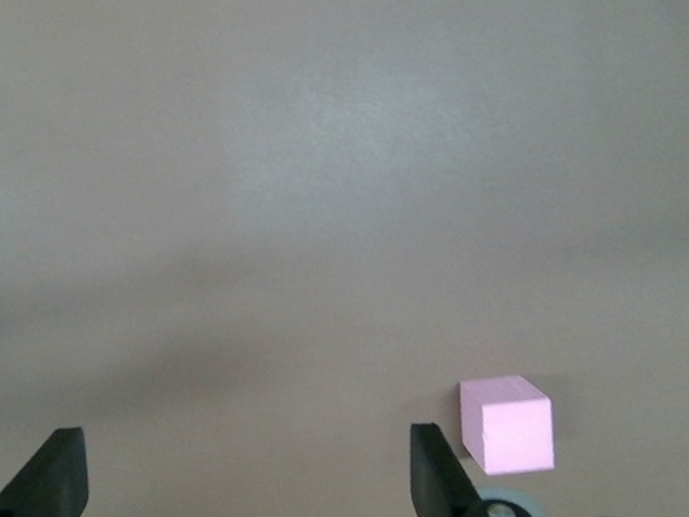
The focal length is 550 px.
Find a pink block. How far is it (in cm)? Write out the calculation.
Pixel: (506, 415)
Edges: (502, 378), (511, 472)
Size in pixels = sqrt((511 - 502)^2 + (472 - 378)^2) = 94 px
Physical size ≈ 8.1 cm
Depth = focal length * physical size / size in pixels = 550 * 8.1 / 94 = 47.4 cm
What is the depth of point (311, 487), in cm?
52.9
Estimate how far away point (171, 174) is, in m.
0.50
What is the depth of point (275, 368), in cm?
51.9
